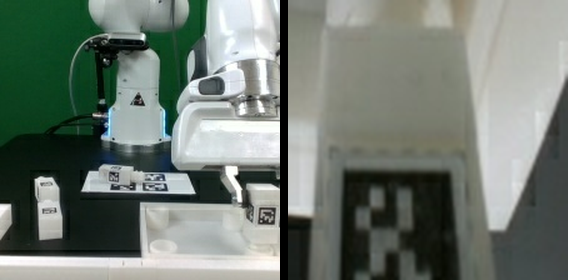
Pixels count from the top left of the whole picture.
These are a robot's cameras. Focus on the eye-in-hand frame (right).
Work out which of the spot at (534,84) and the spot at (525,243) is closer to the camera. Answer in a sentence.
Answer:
It looks like the spot at (534,84) is nearer.
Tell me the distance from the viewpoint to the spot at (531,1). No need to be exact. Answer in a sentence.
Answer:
It's 0.12 meters away.
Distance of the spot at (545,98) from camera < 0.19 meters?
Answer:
yes
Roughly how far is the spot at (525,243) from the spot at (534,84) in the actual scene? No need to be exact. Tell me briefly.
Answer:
Approximately 0.10 meters.
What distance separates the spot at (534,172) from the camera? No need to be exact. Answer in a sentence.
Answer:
It's about 0.20 meters away.
